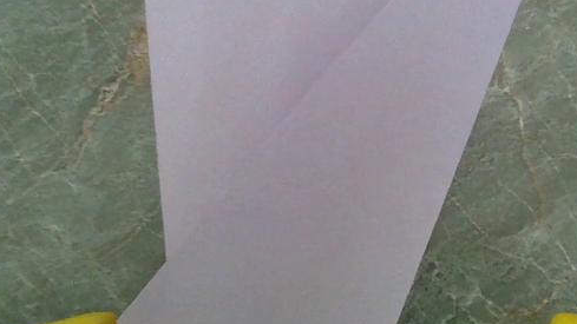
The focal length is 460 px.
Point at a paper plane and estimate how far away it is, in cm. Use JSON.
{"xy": [317, 203], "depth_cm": 11.0}
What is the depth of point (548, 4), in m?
0.106
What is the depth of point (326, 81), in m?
0.109
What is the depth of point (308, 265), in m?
0.110
